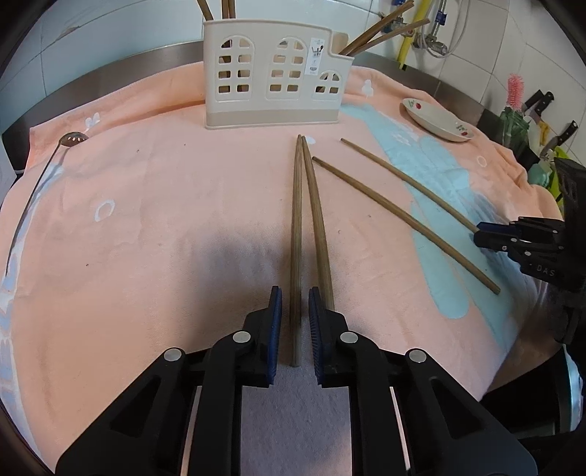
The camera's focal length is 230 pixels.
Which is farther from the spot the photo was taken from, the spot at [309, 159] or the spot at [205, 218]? spot at [309, 159]
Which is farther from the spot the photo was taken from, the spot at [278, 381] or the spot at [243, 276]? spot at [243, 276]
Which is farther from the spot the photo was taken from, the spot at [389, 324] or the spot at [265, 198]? spot at [265, 198]
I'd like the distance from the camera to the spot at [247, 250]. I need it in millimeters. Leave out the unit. 147
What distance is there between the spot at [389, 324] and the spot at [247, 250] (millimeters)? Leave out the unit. 104
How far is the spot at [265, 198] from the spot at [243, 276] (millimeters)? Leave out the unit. 72
